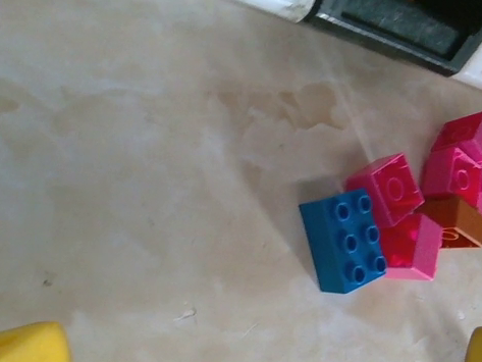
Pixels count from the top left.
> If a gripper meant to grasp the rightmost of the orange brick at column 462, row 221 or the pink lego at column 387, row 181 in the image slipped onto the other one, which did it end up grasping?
the pink lego
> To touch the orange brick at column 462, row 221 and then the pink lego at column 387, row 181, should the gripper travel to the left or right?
left
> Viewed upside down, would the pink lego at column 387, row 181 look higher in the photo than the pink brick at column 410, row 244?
no
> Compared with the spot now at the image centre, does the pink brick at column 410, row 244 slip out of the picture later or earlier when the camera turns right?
later
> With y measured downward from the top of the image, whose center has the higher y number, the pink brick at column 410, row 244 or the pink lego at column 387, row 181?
the pink brick
